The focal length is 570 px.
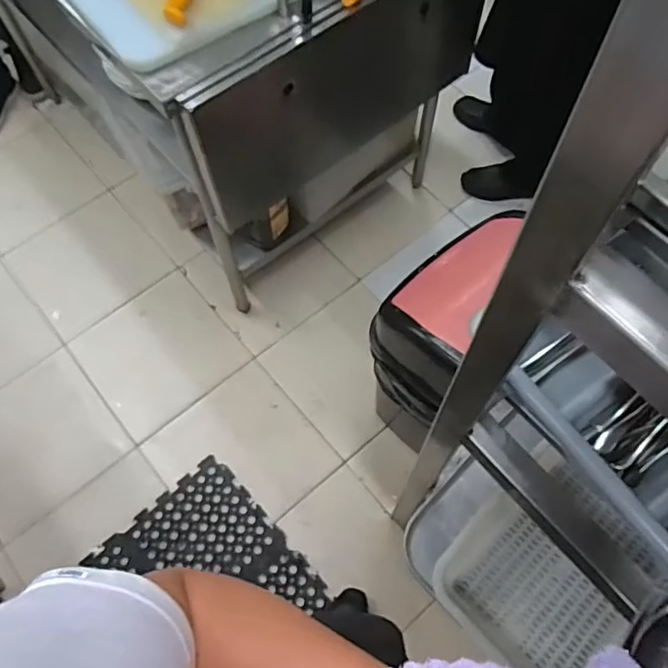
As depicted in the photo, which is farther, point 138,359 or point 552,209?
point 138,359

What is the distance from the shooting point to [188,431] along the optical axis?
1.551 m

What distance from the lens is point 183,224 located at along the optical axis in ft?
5.166

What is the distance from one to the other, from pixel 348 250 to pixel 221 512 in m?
0.918

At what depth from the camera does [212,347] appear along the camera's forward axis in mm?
1687

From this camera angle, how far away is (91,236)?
181.7 centimetres

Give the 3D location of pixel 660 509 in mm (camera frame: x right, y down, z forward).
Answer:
(324, 176, 546)

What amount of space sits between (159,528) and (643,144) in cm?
146.7

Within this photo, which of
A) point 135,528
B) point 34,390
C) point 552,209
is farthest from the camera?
point 34,390

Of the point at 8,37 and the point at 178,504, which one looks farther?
the point at 8,37

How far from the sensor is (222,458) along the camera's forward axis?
59.84 inches

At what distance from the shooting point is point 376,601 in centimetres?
138.1

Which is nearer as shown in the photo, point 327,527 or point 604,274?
point 604,274

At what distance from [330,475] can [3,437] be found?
917mm

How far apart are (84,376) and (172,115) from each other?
3.158 feet

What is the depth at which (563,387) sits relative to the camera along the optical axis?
0.632m

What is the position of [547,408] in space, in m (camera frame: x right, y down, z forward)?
(0.215, 0.076, 0.562)

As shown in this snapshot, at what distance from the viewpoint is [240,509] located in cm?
147.0

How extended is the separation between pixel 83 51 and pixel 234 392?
93.2 centimetres

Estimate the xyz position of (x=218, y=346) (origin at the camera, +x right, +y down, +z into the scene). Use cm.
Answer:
(-34.0, 4.2, 168.7)

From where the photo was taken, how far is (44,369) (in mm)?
1665

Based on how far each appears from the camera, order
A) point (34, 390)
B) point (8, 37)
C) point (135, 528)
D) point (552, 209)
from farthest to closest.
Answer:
point (8, 37) > point (34, 390) > point (135, 528) > point (552, 209)

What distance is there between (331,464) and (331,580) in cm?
28.9
